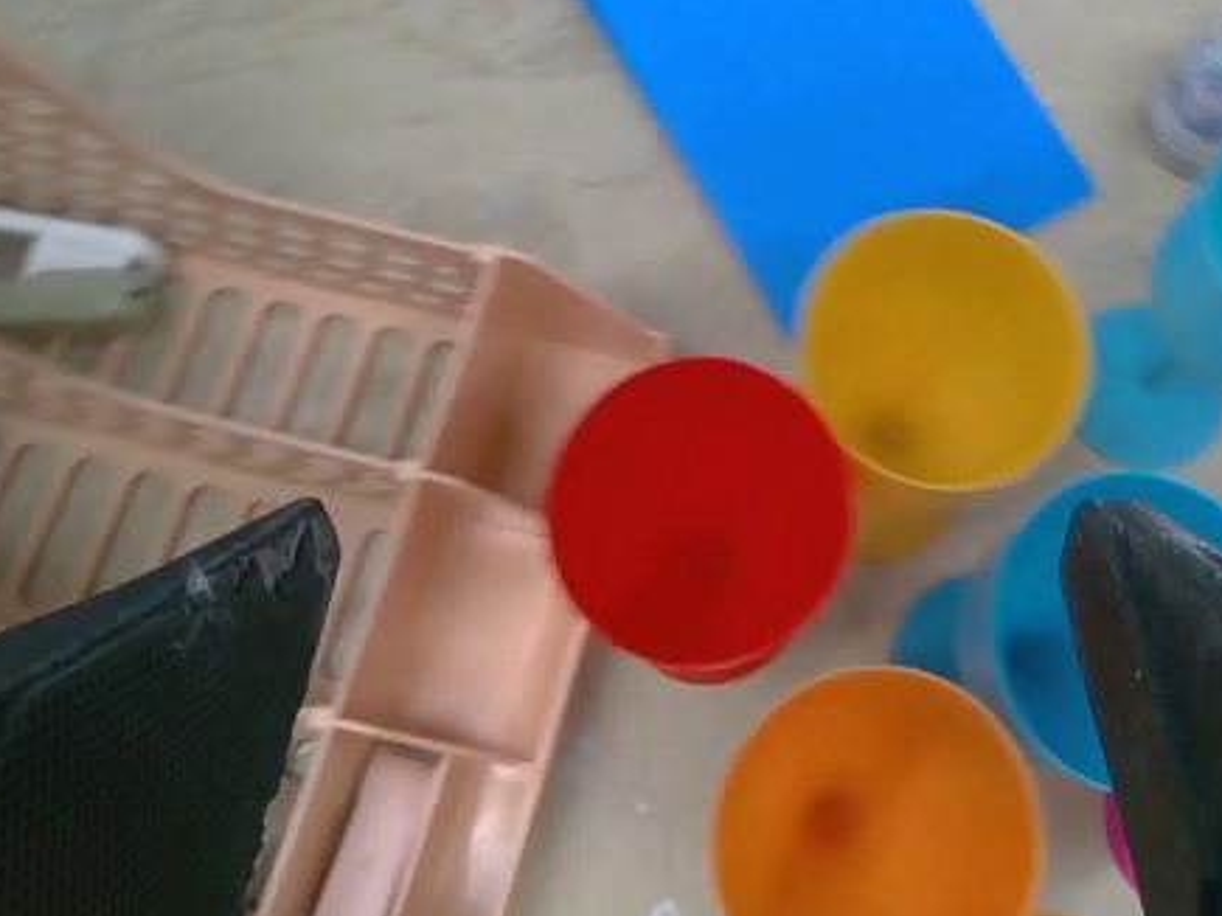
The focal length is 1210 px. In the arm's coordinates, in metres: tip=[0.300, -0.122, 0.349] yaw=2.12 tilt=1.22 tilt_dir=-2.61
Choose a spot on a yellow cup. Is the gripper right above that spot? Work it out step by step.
Yellow cup: at (939, 344)
Where the gripper would land: (713, 677)
Error right in the image ≈ 0.074 m
Error up in the image ≈ 0.114 m
Image right, in the arm's axes = (cos(yaw), sin(yaw)) = (cos(2.12), sin(2.12)) = (-0.522, 0.853)
Image up, in the arm's axes = (-sin(yaw), cos(yaw)) = (-0.853, -0.522)
Move = error right × image right + error up × image up = 0.074 × (-0.522, 0.853) + 0.114 × (-0.853, -0.522) = (-0.136, 0.004) m
New position = tip + move = (0.300, -0.122) + (-0.136, 0.004) = (0.164, -0.118) m
Length of the move = √((-0.136)² + 0.004²) = 0.136 m
Lined up (within 0.02 m)? 0.136 ≥ 0.02, so no
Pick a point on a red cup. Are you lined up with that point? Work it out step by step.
Red cup: at (698, 493)
Where the gripper would land: (713, 677)
Error right in the image ≈ -0.005 m
Error up in the image ≈ 0.058 m
Image right, in the arm's axes = (cos(yaw), sin(yaw)) = (cos(2.12), sin(2.12)) = (-0.522, 0.853)
Image up, in the arm's axes = (-sin(yaw), cos(yaw)) = (-0.853, -0.522)
Move = error right × image right + error up × image up = -0.005 × (-0.522, 0.853) + 0.058 × (-0.853, -0.522) = (-0.047, -0.035) m
New position = tip + move = (0.300, -0.122) + (-0.047, -0.035) = (0.253, -0.157) m
Length of the move = √((-0.047)² + (-0.035)²) = 0.059 m
Lined up (within 0.02 m)? 0.059 ≥ 0.02, so no
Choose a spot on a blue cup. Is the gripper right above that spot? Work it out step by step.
Blue cup: at (990, 633)
Where the gripper would land: (713, 677)
Error right in the image ≈ 0.073 m
Error up in the image ≈ 0.012 m
Image right, in the arm's axes = (cos(yaw), sin(yaw)) = (cos(2.12), sin(2.12)) = (-0.522, 0.853)
Image up, in the arm's axes = (-sin(yaw), cos(yaw)) = (-0.853, -0.522)
Move = error right × image right + error up × image up = 0.073 × (-0.522, 0.853) + 0.012 × (-0.853, -0.522) = (-0.048, 0.056) m
New position = tip + move = (0.300, -0.122) + (-0.048, 0.056) = (0.252, -0.066) m
Length of the move = √((-0.048)² + 0.056²) = 0.074 m
Lined up (within 0.02 m)? 0.074 ≥ 0.02, so no
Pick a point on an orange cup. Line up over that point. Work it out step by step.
Orange cup: at (880, 813)
Where the gripper would land: (713, 677)
Error right in the image ≈ 0.052 m
Error up in the image ≈ -0.033 m
Image right, in the arm's axes = (cos(yaw), sin(yaw)) = (cos(2.12), sin(2.12)) = (-0.522, 0.853)
Image up, in the arm's axes = (-sin(yaw), cos(yaw)) = (-0.853, -0.522)
Move = error right × image right + error up × image up = 0.052 × (-0.522, 0.853) + (-0.033) × (-0.853, -0.522) = (0.001, 0.062) m
New position = tip + move = (0.300, -0.122) + (0.001, 0.062) = (0.301, -0.060) m
Length of the move = √(0.001² + 0.062²) = 0.062 m
Lined up to begin with (within 0.02 m)? 0.062 ≥ 0.02, so no
